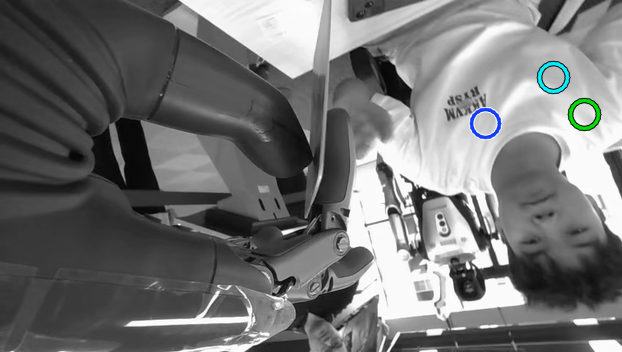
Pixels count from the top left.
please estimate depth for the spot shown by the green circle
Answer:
584 millimeters.
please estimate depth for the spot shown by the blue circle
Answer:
644 millimeters.
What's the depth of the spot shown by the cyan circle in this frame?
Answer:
595 millimeters.
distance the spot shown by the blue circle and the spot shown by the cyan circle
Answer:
135 millimeters.
